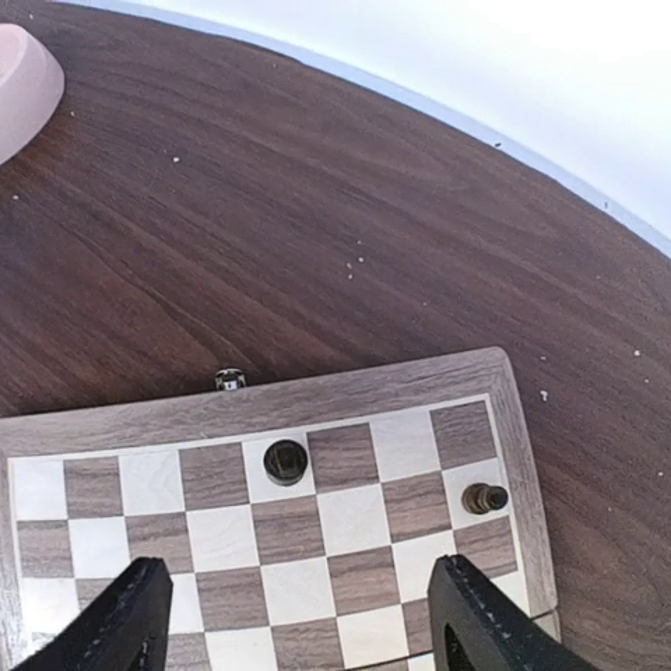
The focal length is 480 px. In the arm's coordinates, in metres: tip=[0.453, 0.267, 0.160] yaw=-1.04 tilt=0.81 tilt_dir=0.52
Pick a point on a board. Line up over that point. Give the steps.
Board: at (305, 573)
Spot straight below the gripper: (296, 550)
Error right in the image ≈ 0.004 m
Error up in the image ≈ -0.011 m
Image right, in the arm's axes = (cos(yaw), sin(yaw)) = (cos(-1.04), sin(-1.04)) = (0.506, -0.862)
Image up, in the arm's axes = (-sin(yaw), cos(yaw)) = (0.862, 0.506)
Move = error right × image right + error up × image up = 0.004 × (0.506, -0.862) + (-0.011) × (0.862, 0.506) = (-0.007, -0.009) m
New position = tip + move = (0.453, 0.267) + (-0.007, -0.009) = (0.446, 0.258) m
Length of the move = √((-0.007)² + (-0.009)²) = 0.011 m
Lined up before moving (within 0.02 m)? 0.011 < 0.02, so yes
